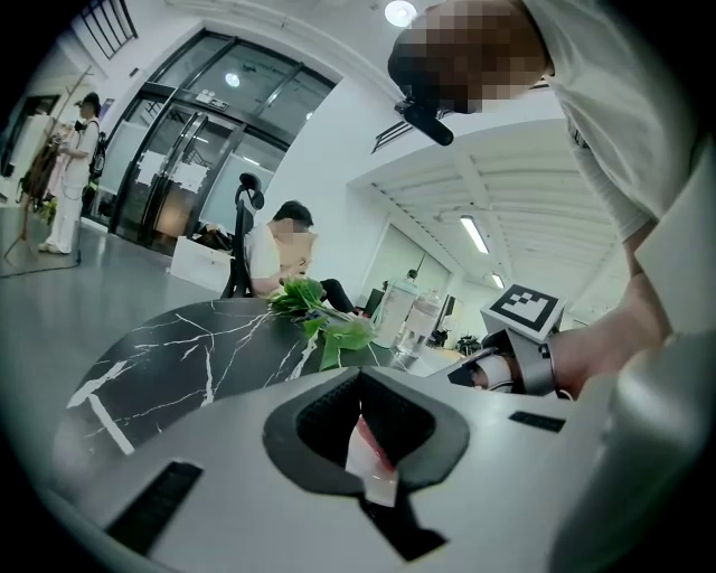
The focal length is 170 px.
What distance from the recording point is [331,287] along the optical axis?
139.2 centimetres

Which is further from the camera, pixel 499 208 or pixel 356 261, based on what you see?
pixel 356 261

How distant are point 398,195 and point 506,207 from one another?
193.1 centimetres

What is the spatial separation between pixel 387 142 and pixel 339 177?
111.3 cm

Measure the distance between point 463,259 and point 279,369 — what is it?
5.820 meters

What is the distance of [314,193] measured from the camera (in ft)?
8.706

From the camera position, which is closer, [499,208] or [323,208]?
[499,208]

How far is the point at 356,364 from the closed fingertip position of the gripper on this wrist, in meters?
0.223

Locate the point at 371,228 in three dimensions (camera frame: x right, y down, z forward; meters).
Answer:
(0.280, -1.210, 3.445)

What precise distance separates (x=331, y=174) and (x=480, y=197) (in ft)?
7.952

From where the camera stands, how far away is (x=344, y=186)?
2871 millimetres

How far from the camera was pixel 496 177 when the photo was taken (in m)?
1.526

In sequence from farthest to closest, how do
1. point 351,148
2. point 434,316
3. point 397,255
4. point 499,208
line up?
1. point 397,255
2. point 351,148
3. point 499,208
4. point 434,316

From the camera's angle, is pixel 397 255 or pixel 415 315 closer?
pixel 415 315

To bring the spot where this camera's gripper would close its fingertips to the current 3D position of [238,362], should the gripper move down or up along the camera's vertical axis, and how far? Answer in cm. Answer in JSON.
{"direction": "down", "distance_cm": 4.5}

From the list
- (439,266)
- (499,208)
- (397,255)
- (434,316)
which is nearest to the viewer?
(434,316)

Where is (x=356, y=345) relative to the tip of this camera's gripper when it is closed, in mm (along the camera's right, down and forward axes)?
(-13, 67, 223)

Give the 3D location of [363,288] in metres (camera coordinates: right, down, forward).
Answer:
(0.097, 0.043, 3.736)

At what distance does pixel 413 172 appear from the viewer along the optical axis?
2251mm

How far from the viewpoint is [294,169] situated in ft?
7.768

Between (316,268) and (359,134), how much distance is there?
2798 mm

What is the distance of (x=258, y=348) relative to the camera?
9.07 inches

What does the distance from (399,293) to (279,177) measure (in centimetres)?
291.1

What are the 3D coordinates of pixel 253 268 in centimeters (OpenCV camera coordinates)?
(-53.9, -9.3, 78.3)

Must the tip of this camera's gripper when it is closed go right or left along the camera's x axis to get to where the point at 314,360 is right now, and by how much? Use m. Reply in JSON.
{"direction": "left", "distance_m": 0.081}

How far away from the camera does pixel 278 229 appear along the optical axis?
960 millimetres

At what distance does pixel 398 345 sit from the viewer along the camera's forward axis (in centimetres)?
48.0
